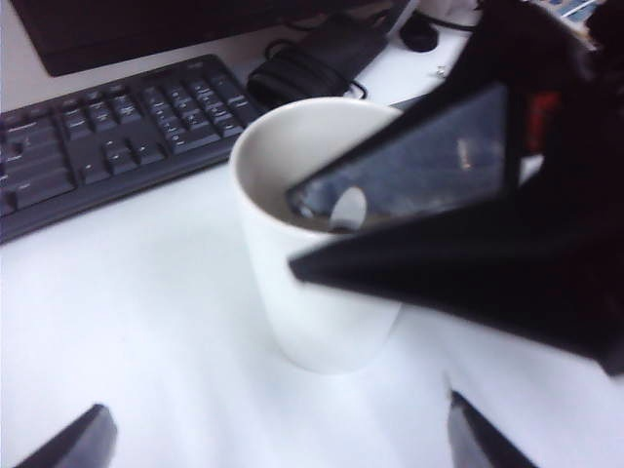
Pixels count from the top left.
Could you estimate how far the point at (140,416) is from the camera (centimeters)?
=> 22.4 centimeters.
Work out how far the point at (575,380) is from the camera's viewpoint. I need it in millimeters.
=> 235 millimeters.
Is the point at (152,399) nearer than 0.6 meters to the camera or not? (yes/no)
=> Yes.
